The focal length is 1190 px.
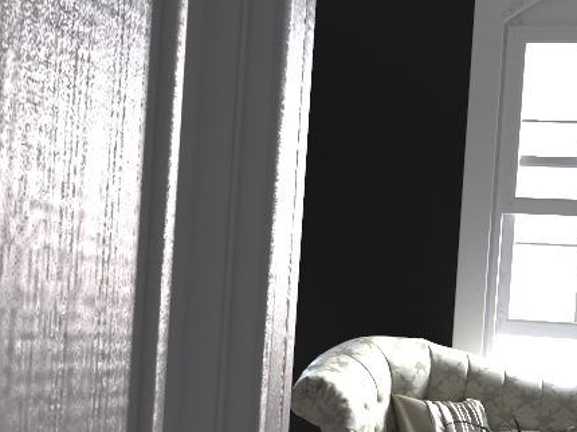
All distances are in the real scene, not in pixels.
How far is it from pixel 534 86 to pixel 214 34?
21.0ft

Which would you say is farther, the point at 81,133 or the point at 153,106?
the point at 153,106

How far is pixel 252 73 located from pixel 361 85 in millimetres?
6623

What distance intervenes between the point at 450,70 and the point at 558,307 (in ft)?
5.22

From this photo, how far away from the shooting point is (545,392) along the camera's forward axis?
6330 mm

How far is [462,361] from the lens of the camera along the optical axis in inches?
255

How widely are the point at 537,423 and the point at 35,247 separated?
5.86 meters

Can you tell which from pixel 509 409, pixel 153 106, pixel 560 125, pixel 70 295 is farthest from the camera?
pixel 560 125

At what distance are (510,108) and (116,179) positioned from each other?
650 centimetres

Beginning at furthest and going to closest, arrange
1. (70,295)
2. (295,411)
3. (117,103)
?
1. (295,411)
2. (117,103)
3. (70,295)

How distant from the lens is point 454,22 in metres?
7.35

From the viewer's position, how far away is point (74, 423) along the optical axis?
721mm

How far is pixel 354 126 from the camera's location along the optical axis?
7476mm

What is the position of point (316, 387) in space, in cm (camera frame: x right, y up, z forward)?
(13, -82, 567)

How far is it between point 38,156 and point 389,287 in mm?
6693

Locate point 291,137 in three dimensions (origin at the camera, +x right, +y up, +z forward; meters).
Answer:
(0.00, 0.06, 0.97)

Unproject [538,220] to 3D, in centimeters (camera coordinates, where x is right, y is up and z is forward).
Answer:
(149, -3, 704)

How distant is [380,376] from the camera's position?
6.12 meters

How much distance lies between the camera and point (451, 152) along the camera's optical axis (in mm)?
7274

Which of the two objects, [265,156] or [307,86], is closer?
[265,156]

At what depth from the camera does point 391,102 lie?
742 centimetres

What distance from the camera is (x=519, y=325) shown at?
6985 millimetres

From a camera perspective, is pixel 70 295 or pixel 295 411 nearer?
pixel 70 295
